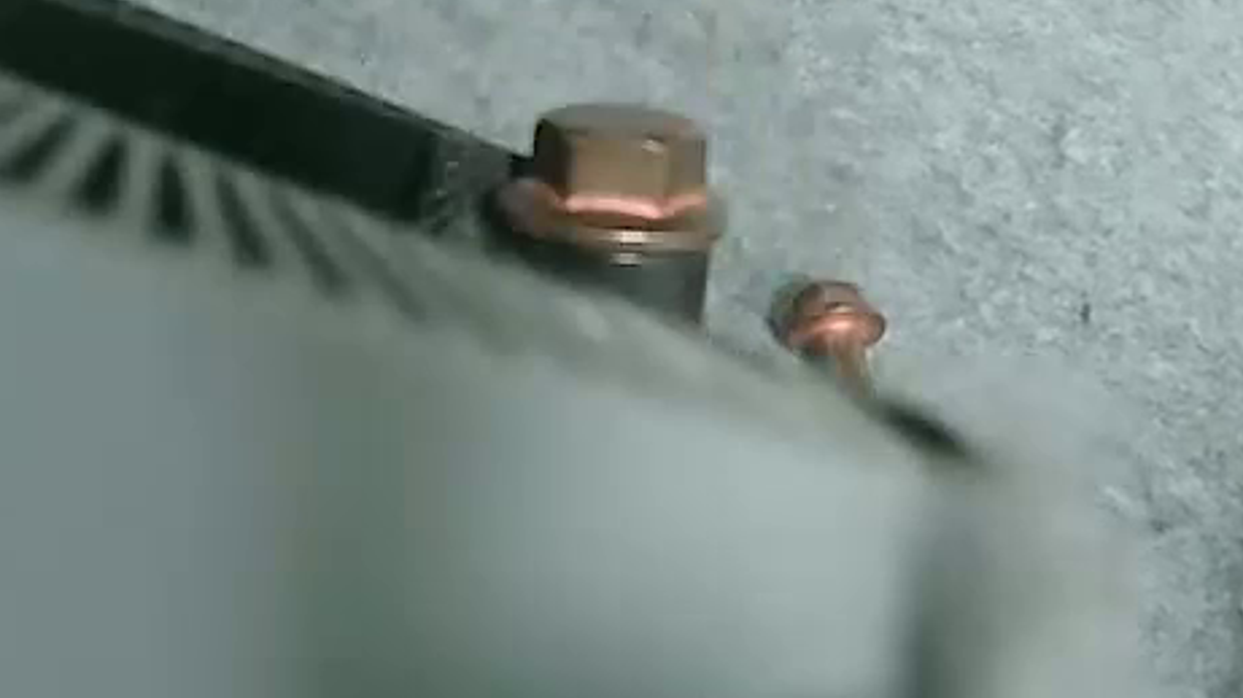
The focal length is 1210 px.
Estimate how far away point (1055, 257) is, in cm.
29.3
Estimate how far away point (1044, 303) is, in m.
0.281
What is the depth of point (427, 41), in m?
0.282
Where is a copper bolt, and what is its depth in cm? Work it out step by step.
Pixel: (826, 319)
Edges: (813, 362), (862, 292)
Apparent size = √((862 − 813)² + (362 − 292)²) = 85 px
Actual size ≈ 1.7 cm
Distance from the camera = focal length × actual size ÷ apparent size = 1210 × 1.7 ÷ 85 = 24.2 cm
